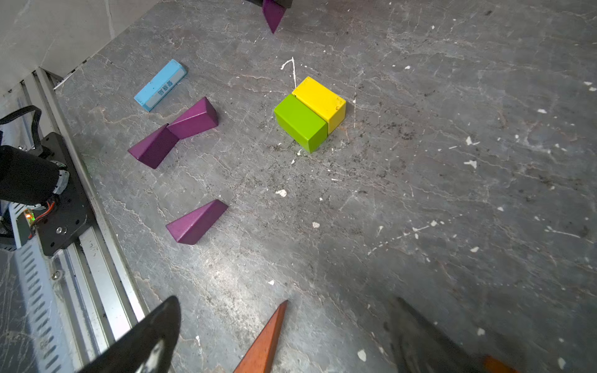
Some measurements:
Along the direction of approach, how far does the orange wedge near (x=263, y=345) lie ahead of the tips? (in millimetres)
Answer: 36 mm.
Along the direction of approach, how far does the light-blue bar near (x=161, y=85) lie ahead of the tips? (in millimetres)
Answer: 288 mm.
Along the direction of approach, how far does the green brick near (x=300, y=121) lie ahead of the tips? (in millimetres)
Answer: 177 mm.
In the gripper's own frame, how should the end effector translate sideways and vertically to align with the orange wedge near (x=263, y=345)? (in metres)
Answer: 0.021 m to the left, 0.097 m down.
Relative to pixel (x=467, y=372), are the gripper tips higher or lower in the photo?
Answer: Higher.
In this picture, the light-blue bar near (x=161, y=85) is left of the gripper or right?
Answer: Left.
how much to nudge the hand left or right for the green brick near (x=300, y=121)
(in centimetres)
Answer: 1.2 cm to the right.
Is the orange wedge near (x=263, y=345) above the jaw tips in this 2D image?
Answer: No.
